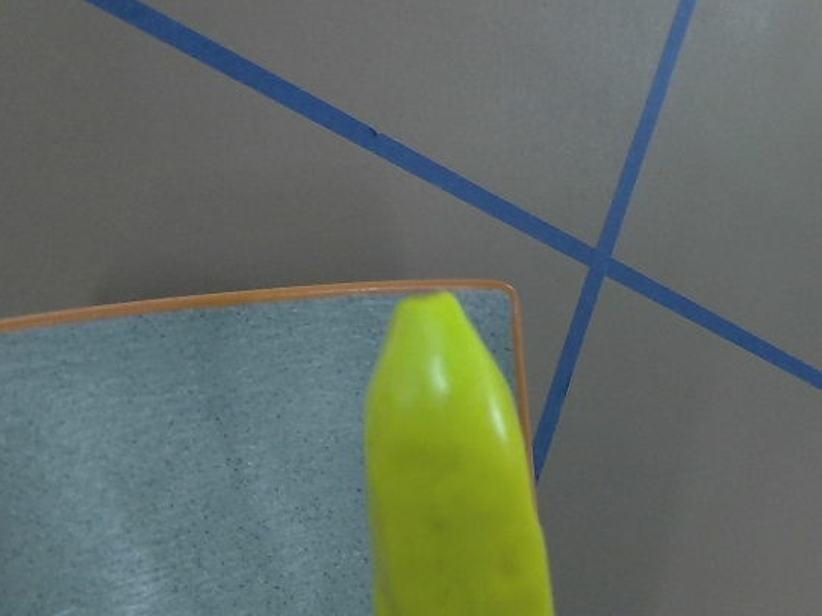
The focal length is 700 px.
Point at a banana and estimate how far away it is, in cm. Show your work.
Position in the image: (463, 584)
Opposite edges: (369, 487), (530, 468)
Size in the image = sqrt((530 - 369)**2 + (487 - 468)**2) = 162 px
Actual size ~ 3.5 cm
Depth = focal length * actual size / size in the image = 700 * 3.5 / 162 = 15.1 cm
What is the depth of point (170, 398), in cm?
23.6
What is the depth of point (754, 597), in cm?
40.4
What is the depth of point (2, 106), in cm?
25.5
